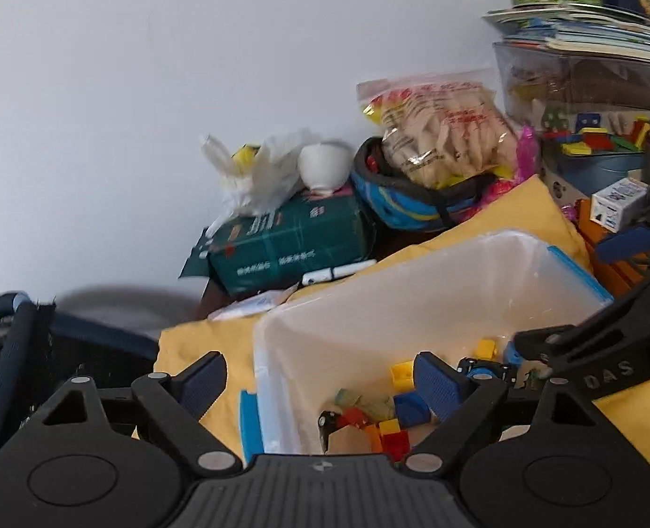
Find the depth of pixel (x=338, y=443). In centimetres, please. 27.5 cm
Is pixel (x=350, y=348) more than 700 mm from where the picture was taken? no
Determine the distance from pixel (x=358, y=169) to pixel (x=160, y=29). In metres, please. 0.448 m
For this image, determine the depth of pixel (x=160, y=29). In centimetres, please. 47.9 cm
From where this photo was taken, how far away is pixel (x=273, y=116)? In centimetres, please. 60.0 cm
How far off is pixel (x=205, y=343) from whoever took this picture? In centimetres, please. 42.5 cm
